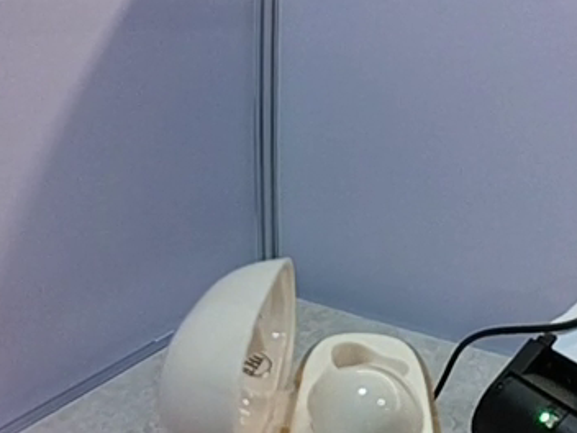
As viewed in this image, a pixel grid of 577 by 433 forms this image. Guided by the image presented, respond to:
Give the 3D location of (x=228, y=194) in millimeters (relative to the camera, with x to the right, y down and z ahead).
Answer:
(-106, -39, 987)

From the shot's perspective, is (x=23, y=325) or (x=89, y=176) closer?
(x=23, y=325)

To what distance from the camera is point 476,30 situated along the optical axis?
762 mm

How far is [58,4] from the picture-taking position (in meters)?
0.631

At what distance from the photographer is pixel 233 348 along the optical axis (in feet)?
0.245

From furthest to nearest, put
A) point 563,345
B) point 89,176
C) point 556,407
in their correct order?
1. point 89,176
2. point 563,345
3. point 556,407

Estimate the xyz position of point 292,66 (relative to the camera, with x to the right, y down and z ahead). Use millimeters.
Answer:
(5, -267, 973)

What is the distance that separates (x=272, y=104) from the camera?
1012 mm

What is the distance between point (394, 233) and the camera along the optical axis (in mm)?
934

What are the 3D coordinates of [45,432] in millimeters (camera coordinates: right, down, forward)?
(-318, 272, 636)

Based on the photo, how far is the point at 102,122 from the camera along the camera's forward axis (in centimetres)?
73.0

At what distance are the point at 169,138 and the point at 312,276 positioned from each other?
1.297ft

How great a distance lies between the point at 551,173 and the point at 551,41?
0.633 feet

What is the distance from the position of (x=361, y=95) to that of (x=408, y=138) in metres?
0.110

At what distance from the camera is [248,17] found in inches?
36.81

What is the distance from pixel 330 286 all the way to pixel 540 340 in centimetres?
75.8

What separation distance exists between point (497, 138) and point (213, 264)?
1.722 feet

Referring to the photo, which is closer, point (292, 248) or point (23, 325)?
point (23, 325)

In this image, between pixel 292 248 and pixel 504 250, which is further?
pixel 292 248

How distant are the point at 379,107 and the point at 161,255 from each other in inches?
16.70

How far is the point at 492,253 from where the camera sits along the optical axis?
0.837 meters

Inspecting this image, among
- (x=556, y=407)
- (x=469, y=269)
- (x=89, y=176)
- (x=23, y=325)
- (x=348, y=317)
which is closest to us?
(x=556, y=407)

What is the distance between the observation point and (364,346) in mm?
78
